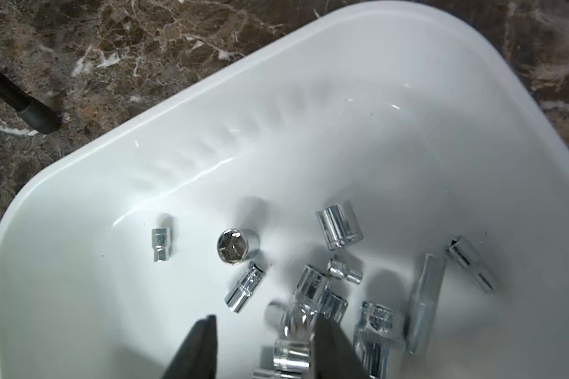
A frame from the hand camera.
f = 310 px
Closer to the jaws, the blurred chrome socket or is it the storage box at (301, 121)?
=> blurred chrome socket
